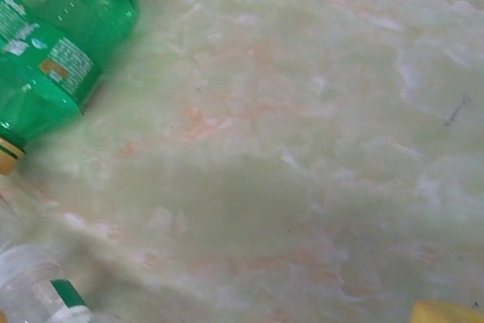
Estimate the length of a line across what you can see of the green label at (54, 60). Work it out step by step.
Actual span: about 2.8 cm
Endpoints: (44, 75), (69, 39)
Apparent span = sqrt((69 - 44)^2 + (75 - 39)^2) = 44 px
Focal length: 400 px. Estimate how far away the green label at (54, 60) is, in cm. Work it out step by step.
Depth = focal length * actual span / apparent span = 400 * 2.8 / 44 = 25.5 cm
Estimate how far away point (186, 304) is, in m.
0.224
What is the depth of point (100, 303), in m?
0.231
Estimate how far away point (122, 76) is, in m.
0.302
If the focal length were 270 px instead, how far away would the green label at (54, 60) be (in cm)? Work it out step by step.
Depth = focal length * actual span / apparent span = 270 * 2.8 / 44 = 17.2 cm
